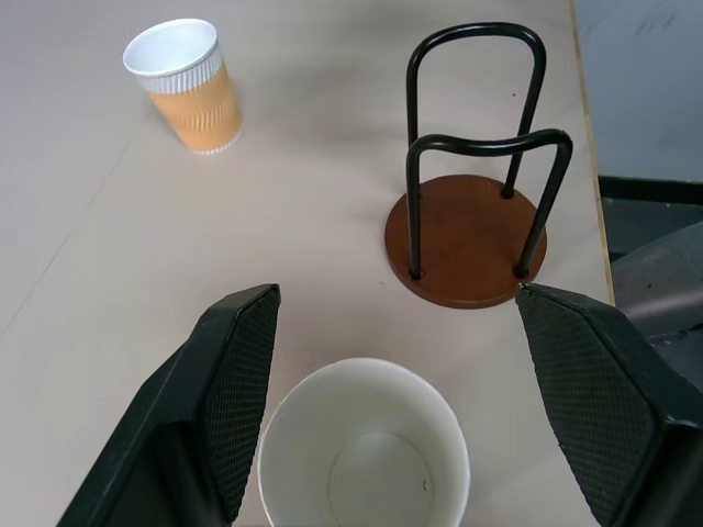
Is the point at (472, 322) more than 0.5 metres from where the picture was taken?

No

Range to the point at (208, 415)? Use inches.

2.5 inches, roughly.

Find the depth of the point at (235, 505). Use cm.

I'd say 7.3 centimetres.

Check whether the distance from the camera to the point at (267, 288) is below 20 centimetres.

Yes

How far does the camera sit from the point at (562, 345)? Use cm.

About 8.2 centimetres.

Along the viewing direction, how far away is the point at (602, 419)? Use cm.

Somewhere near 6.9 centimetres.

